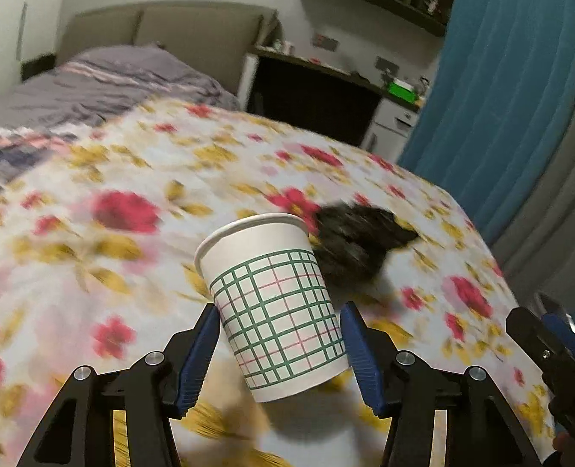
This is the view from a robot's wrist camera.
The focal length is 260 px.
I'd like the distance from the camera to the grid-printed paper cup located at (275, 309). 100 mm
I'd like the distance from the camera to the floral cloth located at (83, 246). 170 mm
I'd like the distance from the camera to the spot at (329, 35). 1371 mm
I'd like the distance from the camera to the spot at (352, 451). 118 mm
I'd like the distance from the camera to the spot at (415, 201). 450 mm
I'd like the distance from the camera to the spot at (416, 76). 1460 mm
